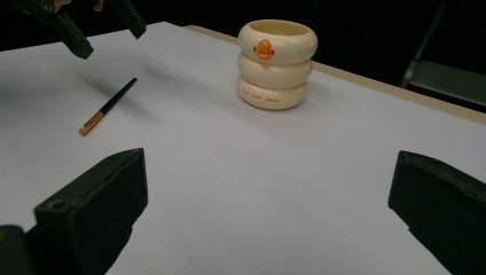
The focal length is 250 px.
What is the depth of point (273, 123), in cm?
32.2
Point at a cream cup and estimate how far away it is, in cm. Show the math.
Location: (275, 41)
Endpoints: (238, 41), (316, 41)
Apparent size = 316 - 238 = 78 px
Real size ≈ 9.6 cm
Depth = focal length * real size / apparent size = 250 * 9.6 / 78 = 30.8 cm
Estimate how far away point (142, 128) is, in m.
0.302
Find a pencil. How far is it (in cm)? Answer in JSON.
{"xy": [85, 128], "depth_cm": 28.7}
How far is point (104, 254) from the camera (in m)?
0.065
